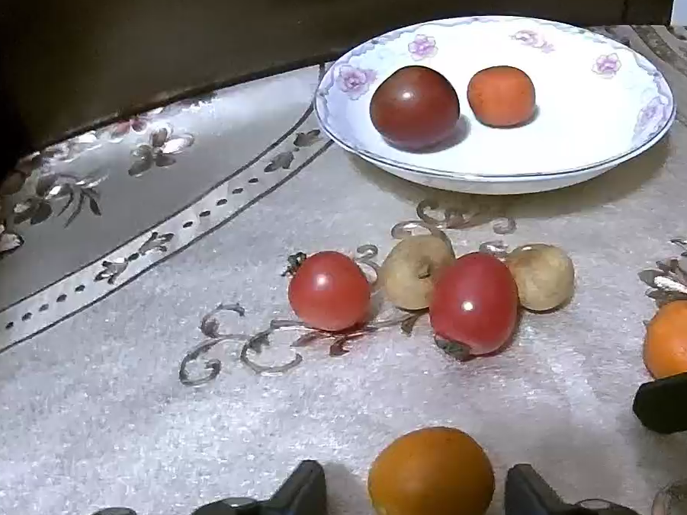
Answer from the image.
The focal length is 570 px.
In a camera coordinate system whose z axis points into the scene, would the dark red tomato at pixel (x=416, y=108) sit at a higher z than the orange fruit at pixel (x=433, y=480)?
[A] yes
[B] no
A

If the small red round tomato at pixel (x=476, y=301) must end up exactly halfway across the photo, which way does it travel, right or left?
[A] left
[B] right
A

